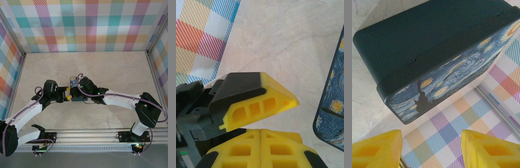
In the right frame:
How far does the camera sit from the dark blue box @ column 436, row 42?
The depth is 0.124m.
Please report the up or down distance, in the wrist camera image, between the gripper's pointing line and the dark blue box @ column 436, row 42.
Estimate: 0.052m up.
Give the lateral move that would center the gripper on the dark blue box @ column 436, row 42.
Maybe 0.005m right.
